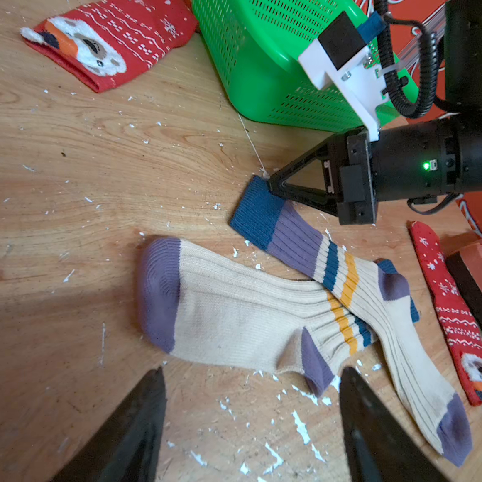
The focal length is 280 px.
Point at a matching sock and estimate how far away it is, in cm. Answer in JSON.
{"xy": [223, 314], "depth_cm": 19.9}
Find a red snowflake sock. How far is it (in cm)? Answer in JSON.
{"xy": [461, 329], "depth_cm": 36.7}
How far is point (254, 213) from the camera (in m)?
0.269
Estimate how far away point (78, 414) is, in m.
0.143
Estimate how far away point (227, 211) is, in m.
0.258
